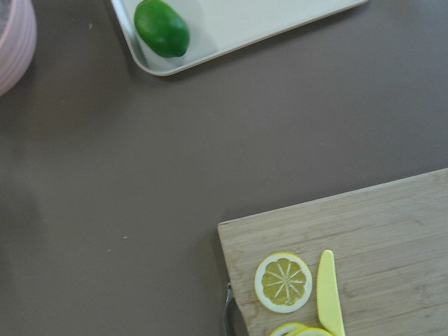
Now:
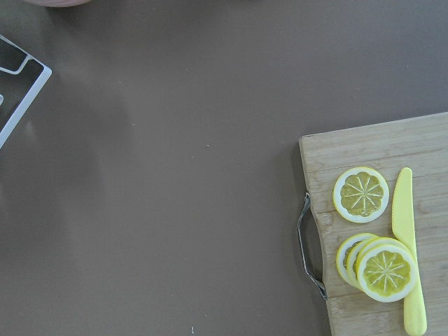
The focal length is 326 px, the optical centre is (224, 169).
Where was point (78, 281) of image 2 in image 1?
out of view
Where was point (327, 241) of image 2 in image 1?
[254, 334]
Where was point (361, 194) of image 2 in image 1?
[283, 281]
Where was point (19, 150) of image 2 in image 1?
out of view
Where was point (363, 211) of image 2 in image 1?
[287, 300]
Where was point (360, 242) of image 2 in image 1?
[287, 334]
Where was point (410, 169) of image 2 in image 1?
[331, 251]
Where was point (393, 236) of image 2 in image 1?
[320, 324]
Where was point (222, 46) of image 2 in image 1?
[136, 134]
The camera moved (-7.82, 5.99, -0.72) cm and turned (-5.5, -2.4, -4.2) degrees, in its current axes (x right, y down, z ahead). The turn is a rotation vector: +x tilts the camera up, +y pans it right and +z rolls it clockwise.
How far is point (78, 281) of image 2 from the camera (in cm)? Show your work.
In image 1: out of view, so can't triangulate
Depth ≈ 37.2 cm
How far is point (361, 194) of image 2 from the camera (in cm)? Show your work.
In image 1: (283, 281)
Lens distortion: small
With the camera's turn undone = (283, 281) rotated by (5.5, 2.4, 4.2) degrees = (288, 252)
Shift in x = 288 - 361 = -73 px
Pixels from centre = 288 - 224 = 64 px
Depth = (focal length × move right - pixels from centre × move ahead) / shift = (326 × (-7.82) - 64 × (-0.72)) / (-73) = (-2549.32 - (-46.08)) / (-73) = -2503.24 / (-73) = 34.3 cm
